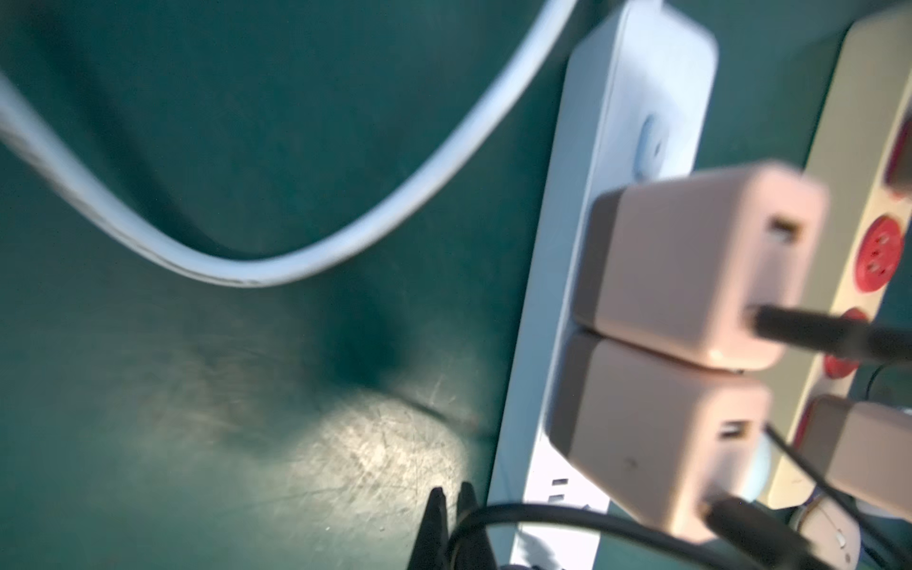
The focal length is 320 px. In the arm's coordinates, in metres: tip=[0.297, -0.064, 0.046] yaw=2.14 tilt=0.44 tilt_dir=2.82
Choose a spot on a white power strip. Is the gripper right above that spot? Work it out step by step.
White power strip: at (641, 68)
Spot straight below the gripper: (420, 428)
Error right in the picture ≈ 0.065 m
Error up in the picture ≈ 0.117 m
Picture right, in the arm's axes = (cos(yaw), sin(yaw)) = (cos(2.14), sin(2.14)) = (-0.539, 0.842)
Picture up, in the arm's axes = (-sin(yaw), cos(yaw)) = (-0.842, -0.539)
Move = error right × picture right + error up × picture up = 0.065 × (-0.539, 0.842) + 0.117 × (-0.842, -0.539) = (-0.134, -0.008) m
Target = tip + move = (0.297, -0.064) + (-0.134, -0.008) = (0.163, -0.072) m
Length of the move = √((-0.134)² + (-0.008)²) = 0.134 m
Lined up (within 0.02 m)? 0.134 ≥ 0.02, so no
